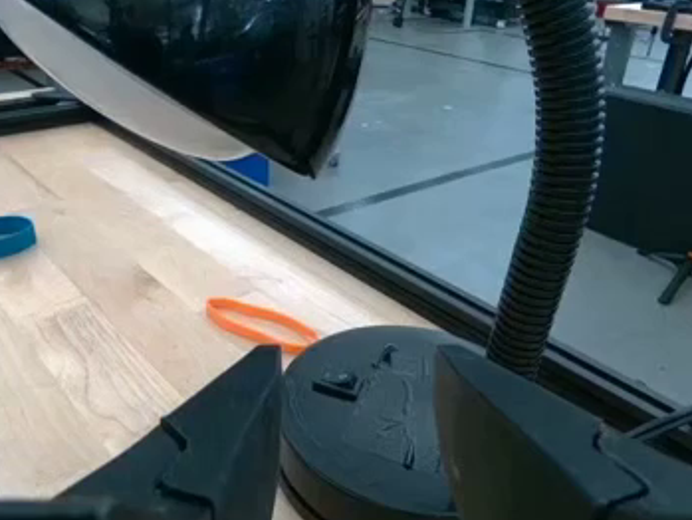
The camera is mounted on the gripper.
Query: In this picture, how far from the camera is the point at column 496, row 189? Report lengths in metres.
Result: 2.899 metres.
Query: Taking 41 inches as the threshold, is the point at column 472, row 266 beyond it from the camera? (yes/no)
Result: Yes.
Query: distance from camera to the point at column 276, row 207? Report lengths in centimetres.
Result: 50.5 centimetres.
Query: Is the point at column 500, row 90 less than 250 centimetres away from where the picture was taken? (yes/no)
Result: No.
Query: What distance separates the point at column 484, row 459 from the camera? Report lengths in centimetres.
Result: 8.6 centimetres.
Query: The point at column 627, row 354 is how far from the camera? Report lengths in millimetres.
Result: 1926 millimetres.
